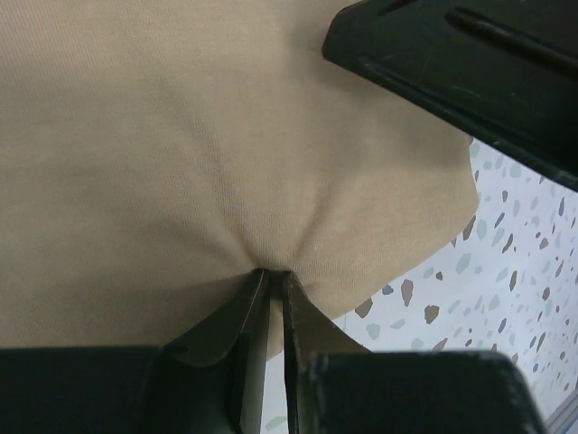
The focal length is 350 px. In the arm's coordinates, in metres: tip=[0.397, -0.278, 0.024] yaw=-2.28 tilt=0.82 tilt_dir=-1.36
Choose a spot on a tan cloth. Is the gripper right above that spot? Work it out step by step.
Tan cloth: pixel (187, 148)
Spot straight below the gripper: (275, 278)
Gap right in the picture ≈ -0.035 m
Gap up in the picture ≈ 0.054 m
Picture right, in the arm's axes = (cos(yaw), sin(yaw)) = (cos(-2.28), sin(-2.28)) = (-0.651, -0.759)
Picture up, in the arm's axes = (-sin(yaw), cos(yaw)) = (0.759, -0.651)
Move = gap right × picture right + gap up × picture up = -0.035 × (-0.651, -0.759) + 0.054 × (0.759, -0.651) = (0.064, -0.009) m
Goal = tip + move = (0.397, -0.278) + (0.064, -0.009) = (0.461, -0.287) m
Distance to move = √(0.064² + (-0.009)²) = 0.065 m
Lined up (within 0.02 m)? 0.065 ≥ 0.02, so no
